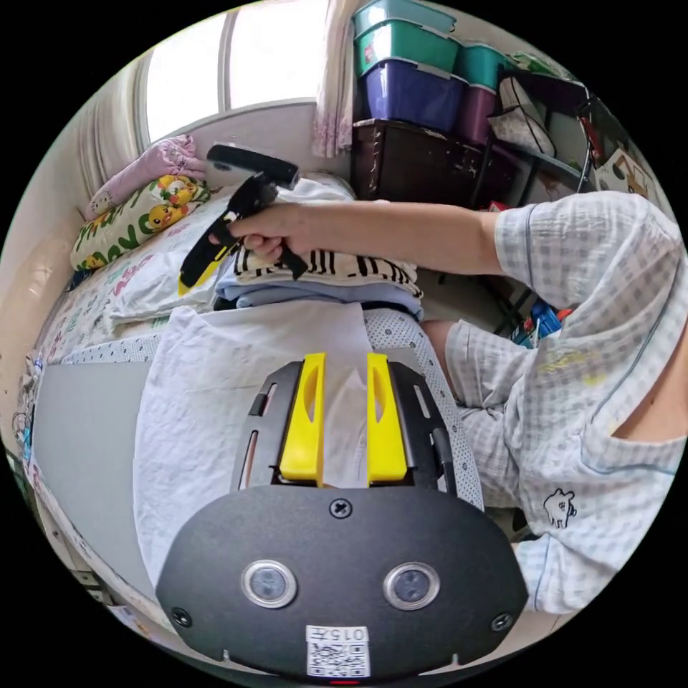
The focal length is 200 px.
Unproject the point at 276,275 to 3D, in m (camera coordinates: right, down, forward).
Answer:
(-0.135, -0.148, 0.365)

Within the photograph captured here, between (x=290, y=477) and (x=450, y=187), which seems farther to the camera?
(x=450, y=187)

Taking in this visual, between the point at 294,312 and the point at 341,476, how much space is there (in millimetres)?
287

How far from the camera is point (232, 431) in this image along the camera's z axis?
0.26m

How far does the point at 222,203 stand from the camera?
2.919 feet

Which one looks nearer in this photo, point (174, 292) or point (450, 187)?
point (174, 292)

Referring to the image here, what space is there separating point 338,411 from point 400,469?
0.21 metres

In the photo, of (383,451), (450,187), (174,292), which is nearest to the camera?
(383,451)

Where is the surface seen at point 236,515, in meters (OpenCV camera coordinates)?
(-0.031, 0.048, 0.041)

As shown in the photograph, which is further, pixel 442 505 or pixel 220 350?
pixel 220 350

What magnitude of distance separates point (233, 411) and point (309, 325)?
0.20 metres

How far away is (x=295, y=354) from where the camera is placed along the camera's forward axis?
331mm

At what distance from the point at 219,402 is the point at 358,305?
302 millimetres

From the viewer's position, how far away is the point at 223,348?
0.34 metres

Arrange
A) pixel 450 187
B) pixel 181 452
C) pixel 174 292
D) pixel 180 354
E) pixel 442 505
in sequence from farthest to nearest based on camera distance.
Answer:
pixel 450 187, pixel 174 292, pixel 180 354, pixel 181 452, pixel 442 505

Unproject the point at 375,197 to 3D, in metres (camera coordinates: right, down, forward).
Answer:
(0.164, -0.833, 0.898)

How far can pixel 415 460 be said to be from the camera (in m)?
0.06

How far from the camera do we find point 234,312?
1.196 feet

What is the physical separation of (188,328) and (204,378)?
0.14m

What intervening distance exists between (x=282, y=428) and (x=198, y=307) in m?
0.47

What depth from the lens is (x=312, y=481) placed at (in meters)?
0.06

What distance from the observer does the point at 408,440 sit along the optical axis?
0.07 meters

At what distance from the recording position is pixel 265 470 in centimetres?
6.0
